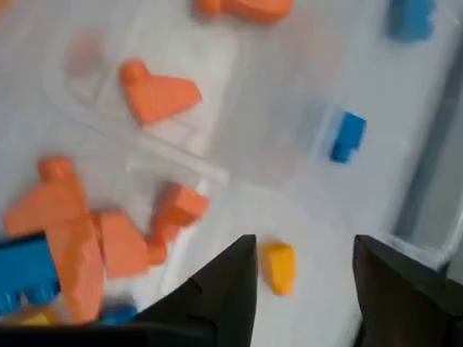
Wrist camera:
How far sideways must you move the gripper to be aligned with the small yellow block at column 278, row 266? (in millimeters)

4mm to the left

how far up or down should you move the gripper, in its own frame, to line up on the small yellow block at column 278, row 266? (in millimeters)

165mm down

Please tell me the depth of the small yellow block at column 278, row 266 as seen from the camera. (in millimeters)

about 409mm

